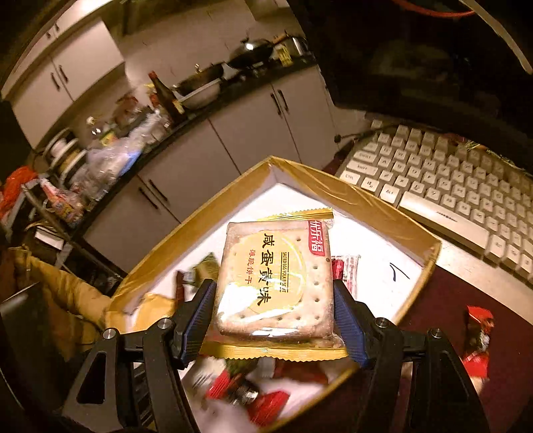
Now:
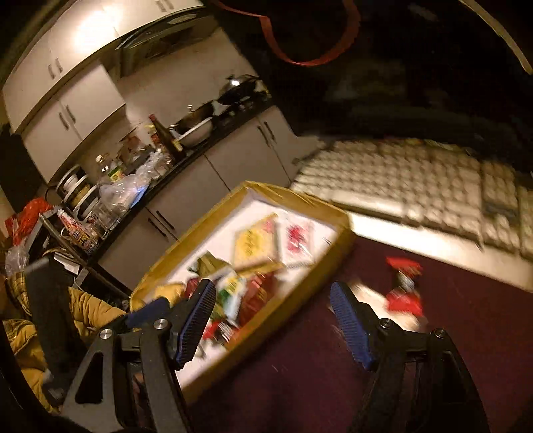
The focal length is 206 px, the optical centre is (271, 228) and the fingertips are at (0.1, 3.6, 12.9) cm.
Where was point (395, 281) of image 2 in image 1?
[468, 335]
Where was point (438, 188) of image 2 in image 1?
[517, 221]
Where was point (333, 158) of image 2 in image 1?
[396, 146]
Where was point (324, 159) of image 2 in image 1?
[384, 145]
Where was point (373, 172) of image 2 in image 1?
[452, 180]
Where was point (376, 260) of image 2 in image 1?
[452, 304]
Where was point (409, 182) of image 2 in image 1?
[491, 204]
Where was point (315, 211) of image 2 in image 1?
[388, 225]
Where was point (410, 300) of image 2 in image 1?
[481, 360]
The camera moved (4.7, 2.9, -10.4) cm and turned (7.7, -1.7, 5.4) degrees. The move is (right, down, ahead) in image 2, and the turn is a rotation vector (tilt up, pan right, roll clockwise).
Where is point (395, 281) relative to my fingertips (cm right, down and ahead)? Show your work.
Same point in image 1: (468, 335)
Lens distortion: too large to triangulate
Depth by eye ≈ 17.4 cm
Right of the camera ≈ 12.4 cm
Down from the camera ≈ 5.3 cm
From the fingertips = (right, down, depth) − fingertips = (12.4, 5.3, 17.4) − (0.1, 3.6, 12.9) = (12.3, 1.7, 4.5) cm
Between the fingers? no
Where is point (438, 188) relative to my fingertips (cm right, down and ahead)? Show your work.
Same point in image 1: (517, 221)
Lens distortion: too large to triangulate
Depth by eye ≈ 18.6 cm
Right of the camera ≈ 20.3 cm
Down from the camera ≈ -4.9 cm
From the fingertips = (right, down, depth) − fingertips = (20.3, -4.9, 18.6) − (0.1, 3.6, 12.9) = (20.2, -8.5, 5.7) cm
Between the fingers? no
